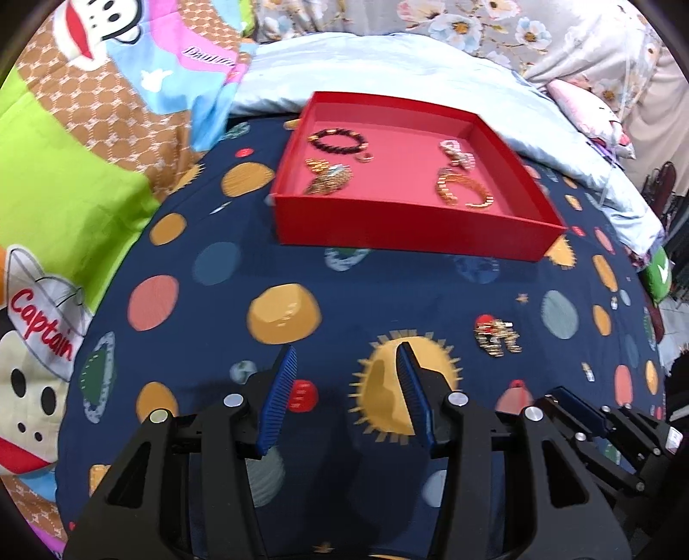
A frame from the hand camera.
What's the length of the vector from the point at (410,255) to the point at (405,84) (inches)?
approximately 15.1 in
Tell me how much more distant the point at (372,184) is than the point at (252,385). Report lengths in inches.
approximately 6.3 in
Along the viewing direction, how far away is the point at (458,371) (inches)?
approximately 6.0 in
Along the camera's viewing axis, how much farther is the point at (405,84) than the point at (534,150) (inches)?
approximately 2.2 in
distance camera the point at (334,443)
Report lengths in inches.
approximately 5.0 in
Depth of the point at (410,255) from the viewer (inches)?
approximately 7.8 in
